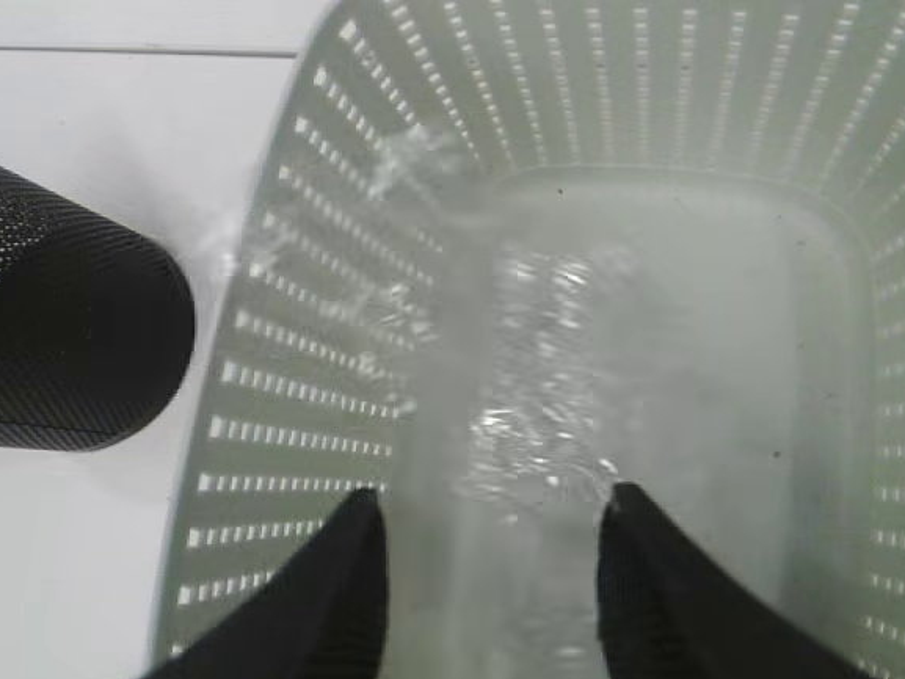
(1) The plastic sheet at (530, 406) closer than 20 centimetres to the fingertips?
Solution: Yes
